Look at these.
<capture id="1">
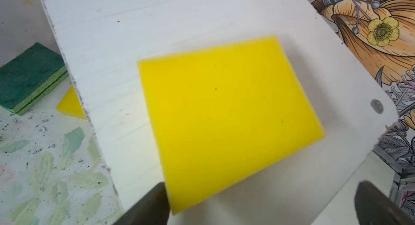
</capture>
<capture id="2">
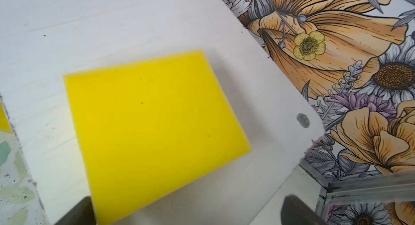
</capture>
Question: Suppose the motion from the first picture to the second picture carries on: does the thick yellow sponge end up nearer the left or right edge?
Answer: Left.

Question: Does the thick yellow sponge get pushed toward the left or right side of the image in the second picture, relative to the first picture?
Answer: Left.

